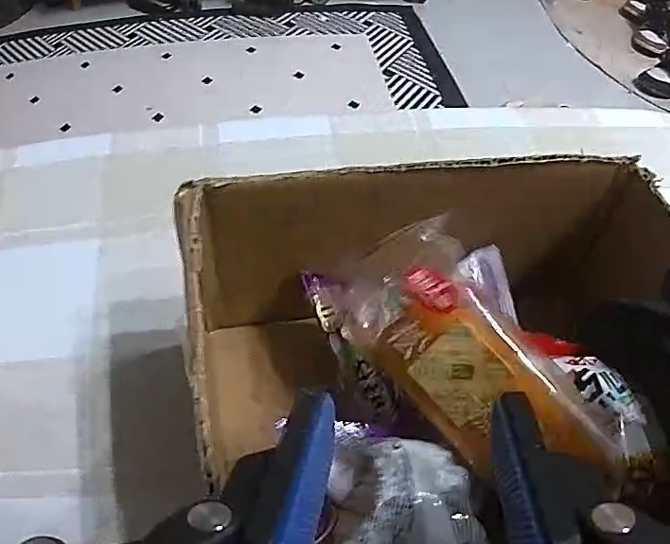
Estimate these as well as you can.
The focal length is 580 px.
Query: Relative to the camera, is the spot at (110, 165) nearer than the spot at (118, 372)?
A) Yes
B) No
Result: B)
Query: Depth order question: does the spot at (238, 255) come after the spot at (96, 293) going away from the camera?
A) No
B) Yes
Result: A)
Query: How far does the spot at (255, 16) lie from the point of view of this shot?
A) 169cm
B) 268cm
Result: A)
